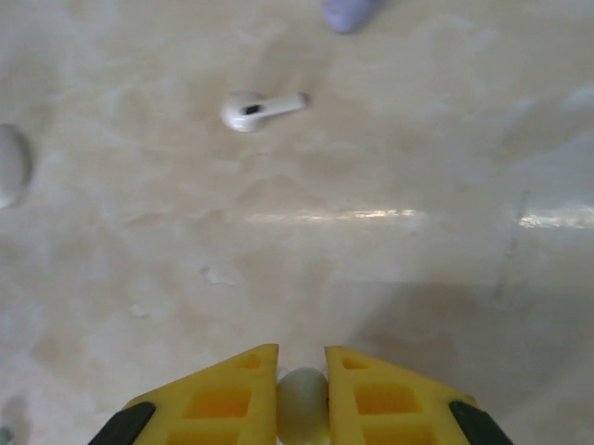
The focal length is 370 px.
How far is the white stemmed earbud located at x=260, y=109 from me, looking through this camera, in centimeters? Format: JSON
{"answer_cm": 13.8}
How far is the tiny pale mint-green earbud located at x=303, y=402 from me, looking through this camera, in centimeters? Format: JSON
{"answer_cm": 8.2}
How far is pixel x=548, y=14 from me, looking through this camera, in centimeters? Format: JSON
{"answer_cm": 11.2}
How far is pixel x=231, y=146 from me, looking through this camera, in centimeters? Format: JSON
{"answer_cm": 15.7}
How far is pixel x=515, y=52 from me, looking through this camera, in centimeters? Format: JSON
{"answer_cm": 11.6}
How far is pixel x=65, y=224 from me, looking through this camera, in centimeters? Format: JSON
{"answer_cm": 20.0}
